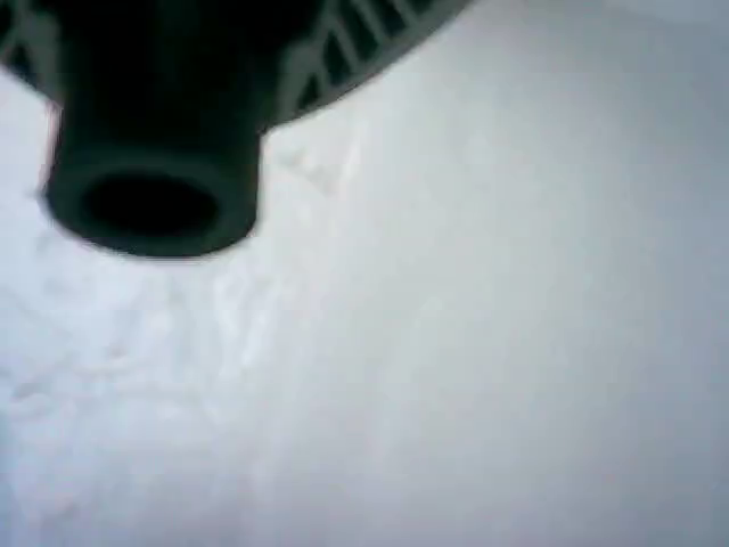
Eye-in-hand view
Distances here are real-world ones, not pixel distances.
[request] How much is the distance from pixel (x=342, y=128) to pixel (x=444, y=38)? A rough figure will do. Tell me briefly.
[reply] roughly 44 mm
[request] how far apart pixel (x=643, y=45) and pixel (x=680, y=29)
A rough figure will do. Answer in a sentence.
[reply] It's about 13 mm.
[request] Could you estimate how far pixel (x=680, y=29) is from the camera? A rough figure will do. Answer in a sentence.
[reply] I'd estimate 168 mm.
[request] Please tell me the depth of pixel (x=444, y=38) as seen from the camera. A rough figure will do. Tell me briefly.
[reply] About 169 mm from the camera.
